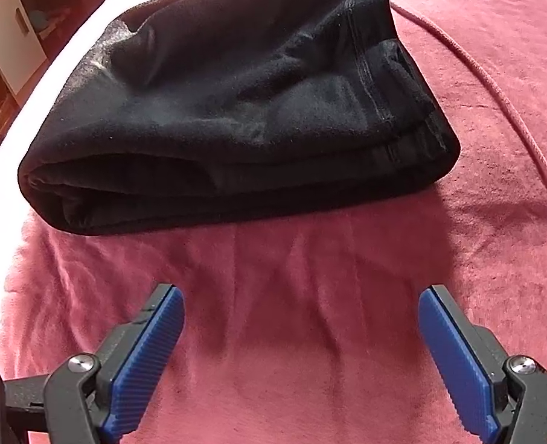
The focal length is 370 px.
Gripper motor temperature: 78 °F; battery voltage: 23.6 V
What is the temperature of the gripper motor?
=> 78 °F
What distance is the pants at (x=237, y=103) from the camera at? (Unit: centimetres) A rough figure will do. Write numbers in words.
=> twenty-two centimetres
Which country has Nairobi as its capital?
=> Kenya
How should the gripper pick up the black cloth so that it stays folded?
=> Pinch all the layers together and lift slowly
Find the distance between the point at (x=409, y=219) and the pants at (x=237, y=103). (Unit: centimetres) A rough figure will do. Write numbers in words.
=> thirteen centimetres
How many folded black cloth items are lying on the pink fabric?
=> There is one folded black cloth item.
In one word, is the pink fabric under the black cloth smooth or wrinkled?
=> Wrinkled
